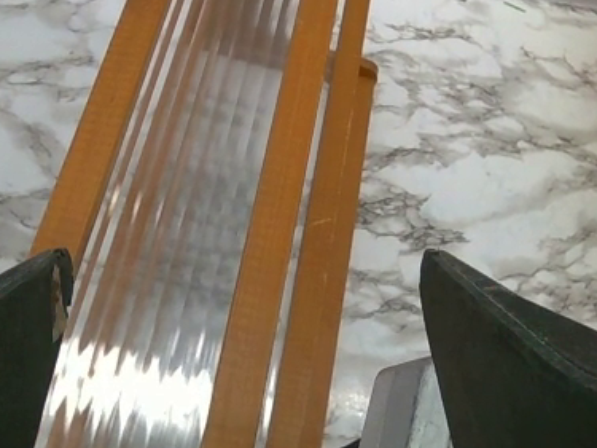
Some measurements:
* **the point at (314, 169) camera range (inches):** 17.6
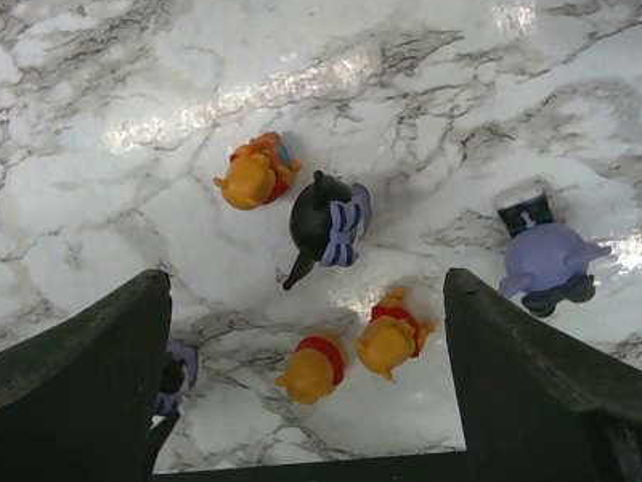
* **the point at (143, 185) camera range (inches):** 14.0
